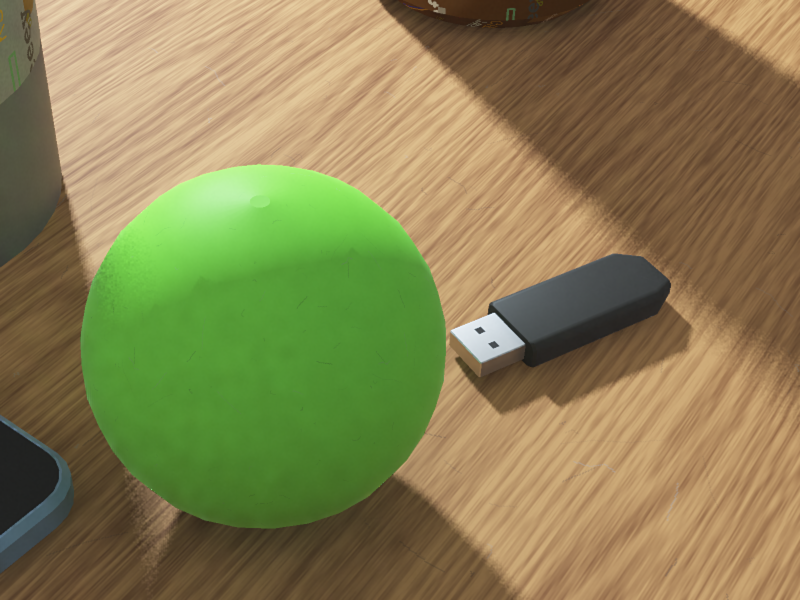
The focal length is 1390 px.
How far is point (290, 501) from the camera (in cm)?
23.6
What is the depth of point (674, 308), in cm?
31.9
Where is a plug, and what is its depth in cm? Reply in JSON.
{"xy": [562, 313], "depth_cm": 30.5}
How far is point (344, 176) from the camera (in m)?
0.35
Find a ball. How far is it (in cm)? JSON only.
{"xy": [263, 346], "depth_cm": 22.3}
